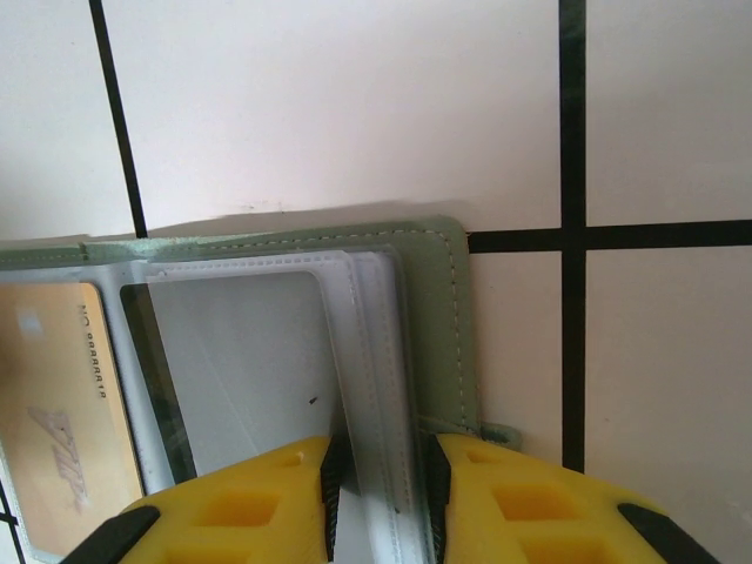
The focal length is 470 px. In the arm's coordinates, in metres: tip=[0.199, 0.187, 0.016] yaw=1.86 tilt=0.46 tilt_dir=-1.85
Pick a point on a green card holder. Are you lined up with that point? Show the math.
Green card holder: pixel (437, 306)
Going straight down, the gripper lands at: (385, 458)
Offset right in the image ~ 0.008 m
Offset up in the image ~ 0.031 m
Image right, in the arm's axes = (cos(yaw), sin(yaw)) = (cos(1.86), sin(1.86)) = (-0.285, 0.958)
Image up, in the arm's axes = (-sin(yaw), cos(yaw)) = (-0.958, -0.285)
Move = offset right * image right + offset up * image up = 0.008 * (-0.285, 0.958) + 0.031 * (-0.958, -0.285) = (-0.032, -0.001) m
Goal = tip + move = (0.199, 0.187) + (-0.032, -0.001) = (0.167, 0.186) m
Length of the move = sqrt((-0.032)**2 + (-0.001)**2) = 0.032 m
Lined up (within 0.02 m)? 0.032 >= 0.02, so no
